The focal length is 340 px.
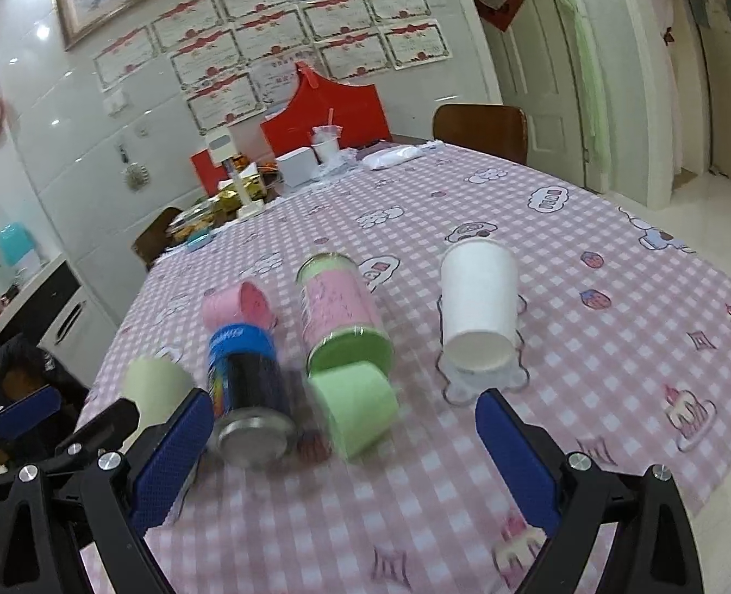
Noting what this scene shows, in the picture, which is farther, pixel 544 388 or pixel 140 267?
pixel 140 267

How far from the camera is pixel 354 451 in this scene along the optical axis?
0.199 meters

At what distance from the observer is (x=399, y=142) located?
3.292ft

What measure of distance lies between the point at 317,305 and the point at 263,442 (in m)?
0.113

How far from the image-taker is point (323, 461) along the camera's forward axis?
0.715 feet

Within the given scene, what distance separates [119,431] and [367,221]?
469 millimetres

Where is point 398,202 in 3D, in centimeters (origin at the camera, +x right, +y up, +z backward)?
(5.8, 16.1, -55.8)

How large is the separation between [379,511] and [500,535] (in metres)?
0.077

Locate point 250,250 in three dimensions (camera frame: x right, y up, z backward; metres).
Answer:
(-0.209, 0.086, -0.583)

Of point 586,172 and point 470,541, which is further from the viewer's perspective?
point 586,172

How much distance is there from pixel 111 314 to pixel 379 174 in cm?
142.0

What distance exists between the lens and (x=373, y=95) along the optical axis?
3.263 ft

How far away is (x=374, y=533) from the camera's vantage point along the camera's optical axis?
0.166 m

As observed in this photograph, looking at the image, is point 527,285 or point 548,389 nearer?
point 548,389

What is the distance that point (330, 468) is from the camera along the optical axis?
0.213m

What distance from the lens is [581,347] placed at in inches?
8.88

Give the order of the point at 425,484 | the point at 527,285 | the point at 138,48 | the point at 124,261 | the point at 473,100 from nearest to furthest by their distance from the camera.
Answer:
the point at 425,484 < the point at 527,285 < the point at 138,48 < the point at 124,261 < the point at 473,100

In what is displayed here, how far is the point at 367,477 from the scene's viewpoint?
200 mm

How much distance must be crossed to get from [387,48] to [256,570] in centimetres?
150.8

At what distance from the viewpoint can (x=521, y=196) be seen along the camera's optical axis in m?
0.450

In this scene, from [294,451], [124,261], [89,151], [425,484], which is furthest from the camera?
[124,261]

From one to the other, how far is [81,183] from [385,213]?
4.331 feet

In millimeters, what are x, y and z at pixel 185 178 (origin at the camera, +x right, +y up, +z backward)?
(-700, 468, -1120)
